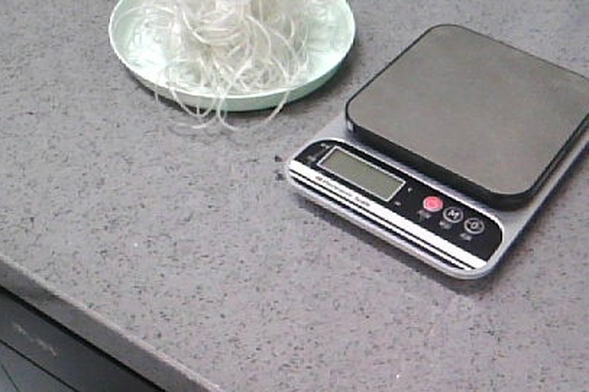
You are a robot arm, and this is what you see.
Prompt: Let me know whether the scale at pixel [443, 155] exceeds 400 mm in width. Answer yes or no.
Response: No

